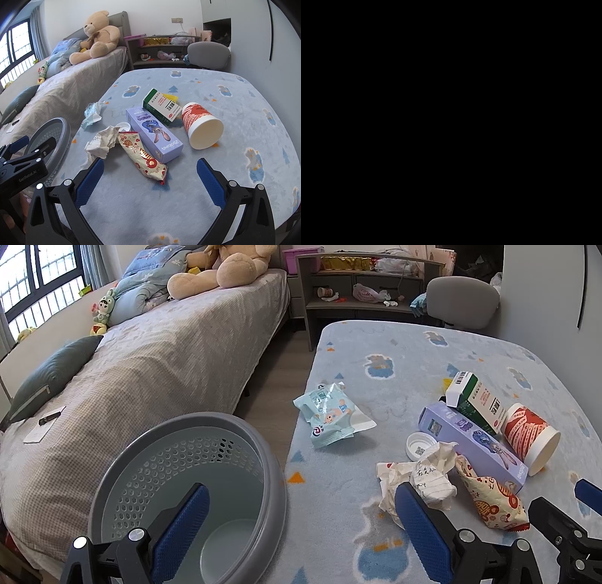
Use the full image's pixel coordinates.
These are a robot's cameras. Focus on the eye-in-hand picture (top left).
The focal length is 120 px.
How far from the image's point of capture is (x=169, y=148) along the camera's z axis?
7.11 inches

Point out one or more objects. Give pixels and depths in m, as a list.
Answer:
- white lid (123, 127): 0.276 m
- blue wipes packet (92, 115): 0.270 m
- blue patterned cloth-covered table (235, 113): 0.266 m
- purple box (152, 133): 0.207 m
- red-white paper cup (202, 125): 0.170 m
- snack wrapper (145, 158): 0.172 m

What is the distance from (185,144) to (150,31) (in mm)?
1891

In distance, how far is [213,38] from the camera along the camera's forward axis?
3.228 ft

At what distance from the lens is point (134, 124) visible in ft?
0.792

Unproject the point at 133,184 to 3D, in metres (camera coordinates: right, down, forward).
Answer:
(-0.029, 0.099, 0.177)

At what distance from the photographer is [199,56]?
711mm

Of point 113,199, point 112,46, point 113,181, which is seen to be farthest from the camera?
point 112,46

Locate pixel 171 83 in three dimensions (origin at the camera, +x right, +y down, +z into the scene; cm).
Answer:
(7.8, -16.3, 41.4)

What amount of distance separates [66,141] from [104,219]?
0.212m

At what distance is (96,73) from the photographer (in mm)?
871

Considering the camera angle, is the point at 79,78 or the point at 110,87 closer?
the point at 110,87

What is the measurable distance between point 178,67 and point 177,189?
4.347 feet

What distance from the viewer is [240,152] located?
18.5 cm

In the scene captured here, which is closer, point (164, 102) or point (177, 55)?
point (164, 102)

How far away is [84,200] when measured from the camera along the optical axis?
0.060m

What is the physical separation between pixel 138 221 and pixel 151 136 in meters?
0.146

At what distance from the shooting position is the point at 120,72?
4.172ft
